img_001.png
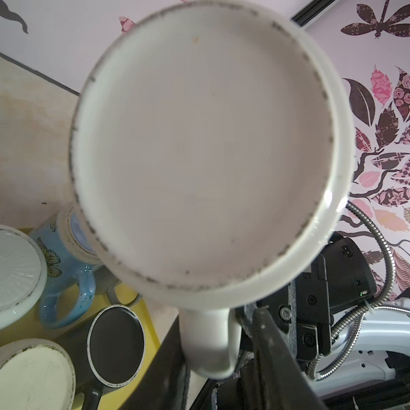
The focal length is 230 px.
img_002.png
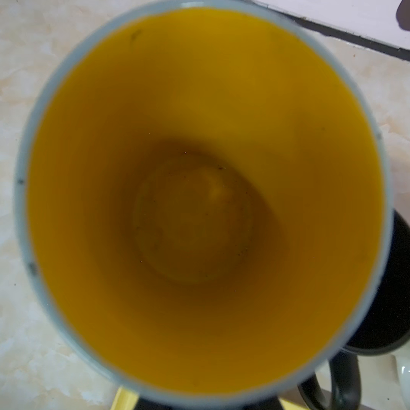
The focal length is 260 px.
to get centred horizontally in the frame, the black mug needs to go left.
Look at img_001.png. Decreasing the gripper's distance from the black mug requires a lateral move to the left.
